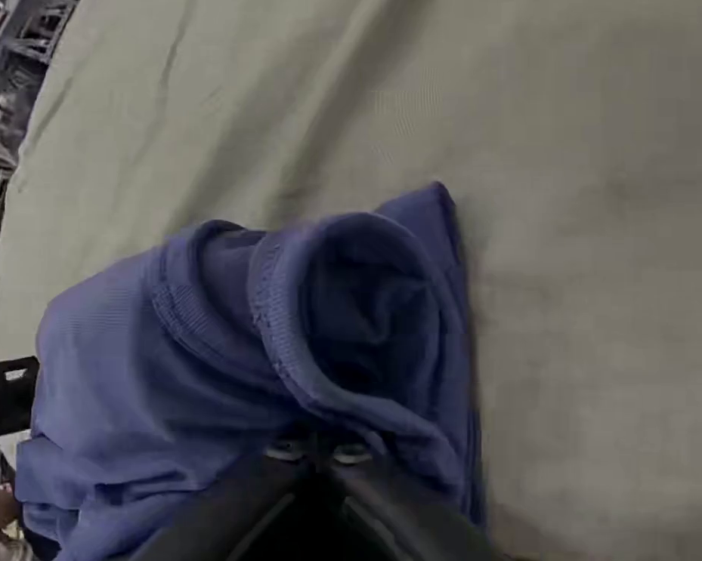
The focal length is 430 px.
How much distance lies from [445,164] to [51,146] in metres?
0.690

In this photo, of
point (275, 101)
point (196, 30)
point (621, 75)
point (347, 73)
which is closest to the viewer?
point (621, 75)

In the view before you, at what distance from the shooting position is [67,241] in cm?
34.4

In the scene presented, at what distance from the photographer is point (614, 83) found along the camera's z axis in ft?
0.268

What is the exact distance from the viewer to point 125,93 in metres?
0.313

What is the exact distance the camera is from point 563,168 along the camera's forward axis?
0.089 m

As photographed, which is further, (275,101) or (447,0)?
(275,101)

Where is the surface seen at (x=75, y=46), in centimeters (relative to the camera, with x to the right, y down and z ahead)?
(-59.1, -49.3, 69.8)

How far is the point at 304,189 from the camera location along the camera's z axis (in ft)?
0.470

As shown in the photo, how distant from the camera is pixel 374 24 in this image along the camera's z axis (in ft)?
0.433

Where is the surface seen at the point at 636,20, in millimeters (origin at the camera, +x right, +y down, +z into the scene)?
(72, -61, 77)

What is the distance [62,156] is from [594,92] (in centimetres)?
58.6

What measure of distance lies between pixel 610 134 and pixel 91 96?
54.0cm

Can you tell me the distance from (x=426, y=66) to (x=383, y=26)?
29mm

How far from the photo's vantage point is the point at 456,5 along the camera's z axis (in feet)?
0.366

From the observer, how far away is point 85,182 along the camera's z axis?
34.0cm

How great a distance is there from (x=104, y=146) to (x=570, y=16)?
361 mm

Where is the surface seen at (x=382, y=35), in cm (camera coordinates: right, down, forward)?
(1.2, -8.2, 12.9)

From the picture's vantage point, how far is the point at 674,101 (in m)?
0.072

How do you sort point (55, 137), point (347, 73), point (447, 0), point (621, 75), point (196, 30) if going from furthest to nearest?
point (55, 137), point (196, 30), point (347, 73), point (447, 0), point (621, 75)

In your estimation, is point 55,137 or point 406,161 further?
point 55,137

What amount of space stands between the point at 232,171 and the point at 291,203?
43 millimetres

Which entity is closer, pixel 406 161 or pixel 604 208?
pixel 604 208
